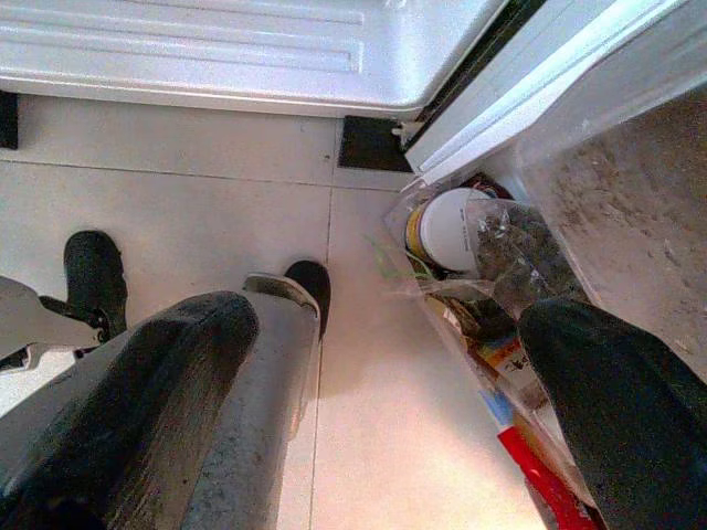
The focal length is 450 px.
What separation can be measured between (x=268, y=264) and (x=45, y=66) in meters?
0.345

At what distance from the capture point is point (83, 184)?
589 millimetres

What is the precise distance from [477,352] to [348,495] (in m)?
0.382

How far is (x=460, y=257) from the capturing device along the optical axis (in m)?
0.400

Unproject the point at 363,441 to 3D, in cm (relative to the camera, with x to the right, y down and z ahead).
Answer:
(1.4, 25.4, 63.1)

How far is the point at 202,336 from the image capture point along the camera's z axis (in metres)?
0.078

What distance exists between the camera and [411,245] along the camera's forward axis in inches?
18.11

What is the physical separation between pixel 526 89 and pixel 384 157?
351mm

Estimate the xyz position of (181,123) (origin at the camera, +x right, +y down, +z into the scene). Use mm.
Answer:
(-225, -181, 584)

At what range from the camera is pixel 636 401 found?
68 millimetres

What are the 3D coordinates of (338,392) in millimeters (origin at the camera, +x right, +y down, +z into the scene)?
(-21, 184, 625)

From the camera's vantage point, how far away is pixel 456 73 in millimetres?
421

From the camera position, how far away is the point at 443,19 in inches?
15.79

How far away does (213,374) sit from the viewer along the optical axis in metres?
0.084

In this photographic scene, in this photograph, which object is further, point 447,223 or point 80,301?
point 80,301

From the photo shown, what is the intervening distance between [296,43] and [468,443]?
0.574 meters

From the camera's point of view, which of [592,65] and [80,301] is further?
[80,301]

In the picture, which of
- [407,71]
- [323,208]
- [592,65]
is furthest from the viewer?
[323,208]

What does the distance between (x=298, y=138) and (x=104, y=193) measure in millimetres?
268

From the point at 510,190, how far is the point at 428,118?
135 millimetres

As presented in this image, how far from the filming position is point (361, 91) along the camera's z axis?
53.3 centimetres

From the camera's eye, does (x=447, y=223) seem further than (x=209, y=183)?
No

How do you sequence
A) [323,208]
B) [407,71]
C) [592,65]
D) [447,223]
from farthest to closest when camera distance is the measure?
1. [323,208]
2. [407,71]
3. [447,223]
4. [592,65]
